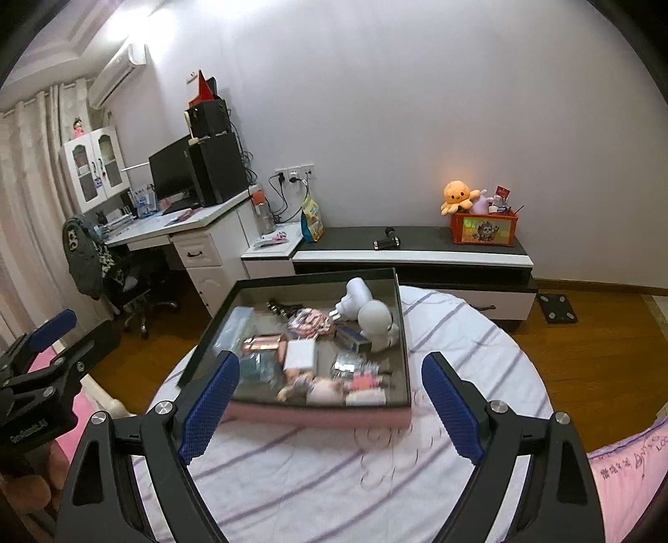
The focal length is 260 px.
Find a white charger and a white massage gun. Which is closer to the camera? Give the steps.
White charger: pixel (299, 353), depth ≈ 32.0 cm
White massage gun: pixel (355, 299), depth ≈ 35.4 cm
Depths: 32.0 < 35.4
Answer: white charger
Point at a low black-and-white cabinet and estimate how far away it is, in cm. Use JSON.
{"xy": [413, 251], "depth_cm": 110.0}
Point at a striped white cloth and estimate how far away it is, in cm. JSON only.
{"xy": [334, 480], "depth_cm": 20.4}
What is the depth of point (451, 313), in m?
0.356
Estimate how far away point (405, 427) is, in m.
0.238
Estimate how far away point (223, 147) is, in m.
1.138
